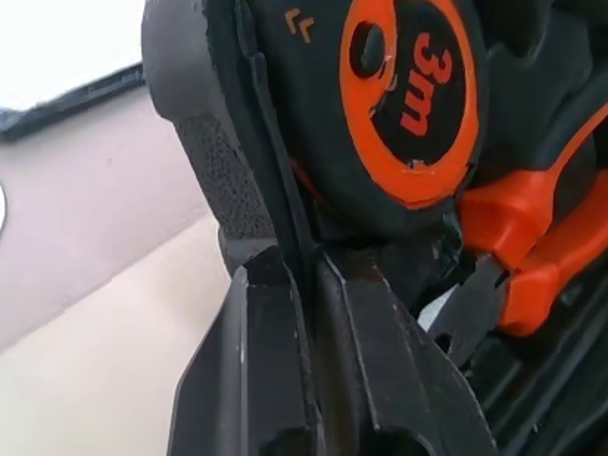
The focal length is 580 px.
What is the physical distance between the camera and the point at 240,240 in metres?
0.101

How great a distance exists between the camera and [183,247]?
0.260 m

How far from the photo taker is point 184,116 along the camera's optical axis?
0.304 ft

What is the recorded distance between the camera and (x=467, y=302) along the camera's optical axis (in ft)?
0.438

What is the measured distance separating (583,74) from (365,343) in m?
0.129

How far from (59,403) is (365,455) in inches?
6.53

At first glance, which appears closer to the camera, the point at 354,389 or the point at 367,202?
the point at 354,389

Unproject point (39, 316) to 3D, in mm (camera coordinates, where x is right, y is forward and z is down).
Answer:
(-112, 236, 38)

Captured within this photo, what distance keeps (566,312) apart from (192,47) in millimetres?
132

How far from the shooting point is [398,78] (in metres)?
0.107

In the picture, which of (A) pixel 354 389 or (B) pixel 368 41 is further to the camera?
(B) pixel 368 41

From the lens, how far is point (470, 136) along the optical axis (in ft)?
0.410

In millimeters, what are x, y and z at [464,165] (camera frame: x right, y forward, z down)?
(33, 125, -13)

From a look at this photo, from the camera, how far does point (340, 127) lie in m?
0.097

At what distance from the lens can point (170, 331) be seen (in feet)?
0.708

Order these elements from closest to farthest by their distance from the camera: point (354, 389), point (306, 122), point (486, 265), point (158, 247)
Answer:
1. point (354, 389)
2. point (306, 122)
3. point (486, 265)
4. point (158, 247)

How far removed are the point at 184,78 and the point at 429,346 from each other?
53 millimetres

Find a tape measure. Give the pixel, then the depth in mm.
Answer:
(415,81), 111 mm
